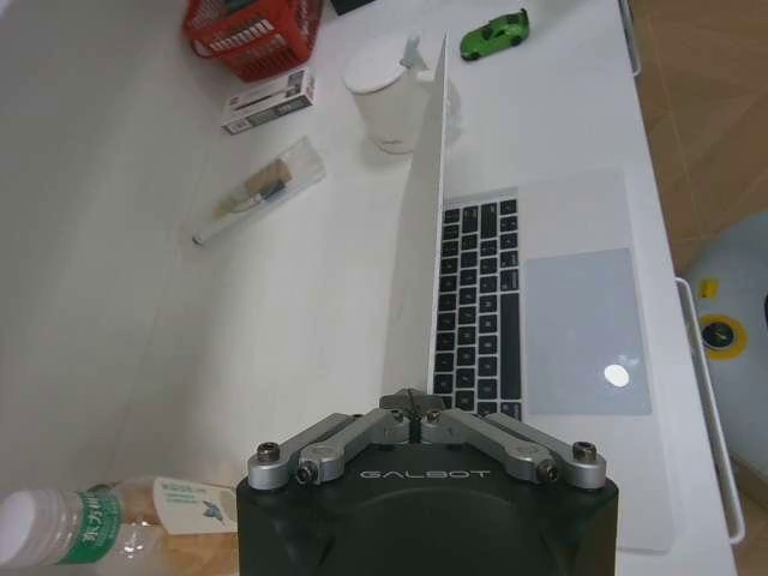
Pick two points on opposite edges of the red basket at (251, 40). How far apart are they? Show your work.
True span ≈ 17.7 cm
Opposite edges: (191, 40), (313, 40)
Apparent span = 313 − 191 = 122 px
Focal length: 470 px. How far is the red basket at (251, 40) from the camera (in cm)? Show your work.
Distance = focal length × true span ÷ apparent span = 470 × 17.7 ÷ 122 = 68.2 cm
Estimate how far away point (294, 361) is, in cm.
48.7
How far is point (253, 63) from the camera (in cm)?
71.3
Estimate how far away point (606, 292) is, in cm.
38.0
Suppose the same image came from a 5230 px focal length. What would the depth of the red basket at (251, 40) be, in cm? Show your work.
Distance = focal length × true span ÷ apparent span = 5230 × 17.7 ÷ 122 = 758.8 cm
